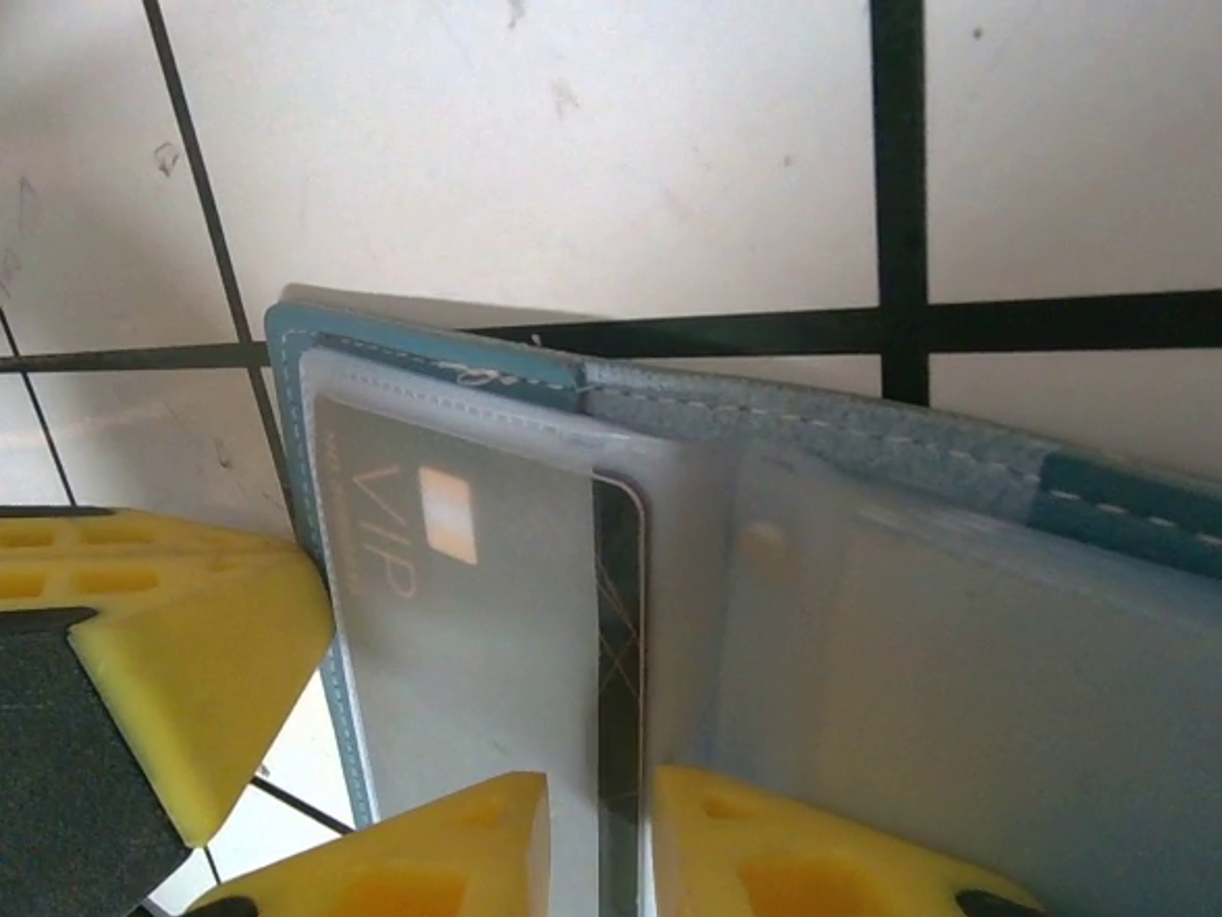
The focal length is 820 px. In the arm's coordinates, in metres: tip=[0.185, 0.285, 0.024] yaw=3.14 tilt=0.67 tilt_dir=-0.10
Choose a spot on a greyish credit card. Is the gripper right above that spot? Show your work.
Greyish credit card: pixel (468, 604)
Going straight down, the gripper lands at: (614, 797)
Error right in the picture ≈ -0.021 m
Error up in the picture ≈ 0.019 m
Picture right, in the arm's axes = (cos(yaw), sin(yaw)) = (cos(3.14), sin(3.14)) = (-1.000, 0.002)
Picture up, in the arm's axes = (-sin(yaw), cos(yaw)) = (-0.002, -1.000)
Move = error right × picture right + error up × picture up = -0.021 × (-1.000, 0.002) + 0.019 × (-0.002, -1.000) = (0.021, -0.019) m
Goal = tip + move = (0.185, 0.285) + (0.021, -0.019) = (0.206, 0.266) m
Distance to move = √(0.021² + (-0.019)²) = 0.028 m
Lined up (within 0.02 m)? 0.028 ≥ 0.02, so no
